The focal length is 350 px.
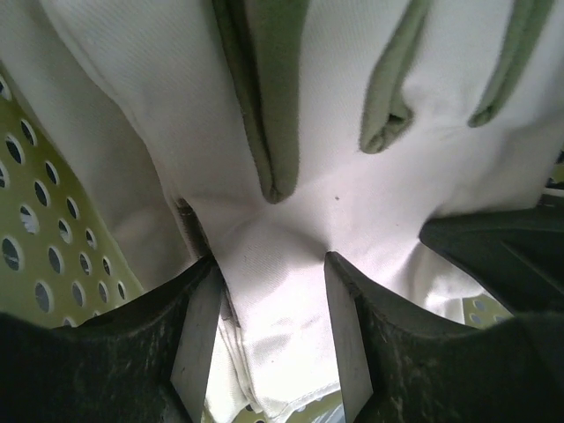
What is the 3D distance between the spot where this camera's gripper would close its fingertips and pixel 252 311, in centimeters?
2.4

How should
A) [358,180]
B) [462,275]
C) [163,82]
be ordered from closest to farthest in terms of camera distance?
[163,82]
[358,180]
[462,275]

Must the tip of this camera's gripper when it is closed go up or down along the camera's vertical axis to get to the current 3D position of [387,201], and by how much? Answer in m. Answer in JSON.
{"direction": "up", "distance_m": 0.024}

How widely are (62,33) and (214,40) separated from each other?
0.033 metres

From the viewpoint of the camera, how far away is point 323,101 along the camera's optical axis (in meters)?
0.100

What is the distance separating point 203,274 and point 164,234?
0.073 ft

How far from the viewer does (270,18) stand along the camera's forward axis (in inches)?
3.10

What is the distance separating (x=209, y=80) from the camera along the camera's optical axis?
8.9cm

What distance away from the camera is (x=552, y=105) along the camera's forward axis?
0.121 m

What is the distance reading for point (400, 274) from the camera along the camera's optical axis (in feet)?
0.583

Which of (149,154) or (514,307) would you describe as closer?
(149,154)

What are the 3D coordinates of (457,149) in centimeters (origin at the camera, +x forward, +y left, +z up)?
(13.5, -7.2, 2.6)

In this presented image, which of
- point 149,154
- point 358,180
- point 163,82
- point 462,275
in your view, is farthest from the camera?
point 462,275

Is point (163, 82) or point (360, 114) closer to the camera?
point (163, 82)

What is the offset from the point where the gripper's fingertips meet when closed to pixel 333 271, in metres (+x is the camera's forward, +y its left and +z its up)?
(-0.022, -0.022, -0.002)

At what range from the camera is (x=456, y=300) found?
181 millimetres

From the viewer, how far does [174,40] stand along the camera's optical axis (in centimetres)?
7.7

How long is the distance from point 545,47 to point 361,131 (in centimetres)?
6.3

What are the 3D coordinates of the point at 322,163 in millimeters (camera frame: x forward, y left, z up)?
(118, -16, 17)

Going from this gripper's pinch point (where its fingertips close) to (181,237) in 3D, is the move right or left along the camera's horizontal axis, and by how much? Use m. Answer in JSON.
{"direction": "left", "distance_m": 0.033}

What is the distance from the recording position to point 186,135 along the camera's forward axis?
96 millimetres

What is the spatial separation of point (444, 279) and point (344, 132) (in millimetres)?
103

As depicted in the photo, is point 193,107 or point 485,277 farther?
point 485,277

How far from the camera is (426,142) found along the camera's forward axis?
13.0cm

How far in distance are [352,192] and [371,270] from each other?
0.167 ft

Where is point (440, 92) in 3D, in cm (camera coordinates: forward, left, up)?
(11.2, -5.4, 4.0)

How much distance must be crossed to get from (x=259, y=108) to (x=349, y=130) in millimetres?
31
